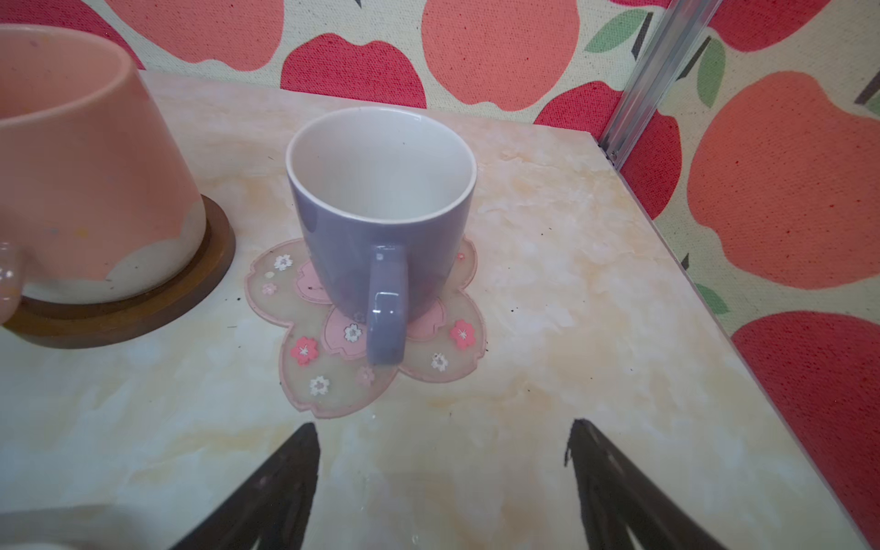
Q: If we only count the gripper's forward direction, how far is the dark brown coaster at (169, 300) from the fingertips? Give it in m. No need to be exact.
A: Depth-wise, along the approach, the dark brown coaster at (169, 300) lies in front of the fingers by 0.08m.
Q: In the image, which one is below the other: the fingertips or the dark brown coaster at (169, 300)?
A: The fingertips appear below the dark brown coaster at (169, 300) in the image.
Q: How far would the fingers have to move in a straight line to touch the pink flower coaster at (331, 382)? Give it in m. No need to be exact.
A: Straight-line range from the fingertips to the pink flower coaster at (331, 382): 0.09m.
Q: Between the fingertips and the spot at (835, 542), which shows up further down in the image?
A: In the image, the spot at (835, 542) appears further down.
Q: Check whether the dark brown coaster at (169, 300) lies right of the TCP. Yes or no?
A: No.
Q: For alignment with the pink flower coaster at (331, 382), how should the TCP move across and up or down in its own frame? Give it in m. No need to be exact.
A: The sideways and vertical offset from the gripper's axis to the pink flower coaster at (331, 382) is 0.06m to the left and 0.04m down.
